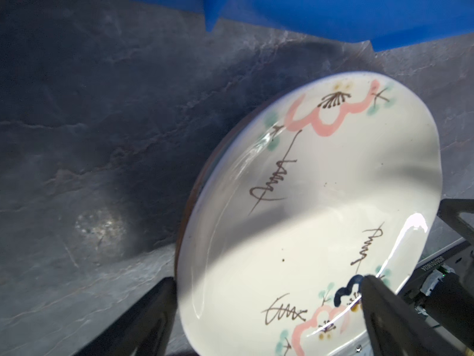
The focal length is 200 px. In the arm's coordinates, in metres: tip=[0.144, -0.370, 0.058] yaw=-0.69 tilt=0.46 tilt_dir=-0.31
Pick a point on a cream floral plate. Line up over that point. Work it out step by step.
Cream floral plate: at (313, 208)
Spot straight below the gripper: (244, 255)
Gap right in the picture ≈ 0.051 m
Gap up in the picture ≈ 0.016 m
Picture right, in the arm's axes = (cos(yaw), sin(yaw)) = (cos(-0.69), sin(-0.69)) = (0.771, -0.637)
Picture up, in the arm's axes = (-sin(yaw), cos(yaw)) = (0.637, 0.771)
Move = gap right * picture right + gap up * picture up = 0.051 * (0.771, -0.637) + 0.016 * (0.637, 0.771) = (0.050, -0.020) m
New position = tip + move = (0.144, -0.370) + (0.050, -0.020) = (0.194, -0.390) m
Length of the move = sqrt(0.050^2 + (-0.020)^2) = 0.054 m
Lined up before moving (within 0.02 m)? 0.054 >= 0.02, so no
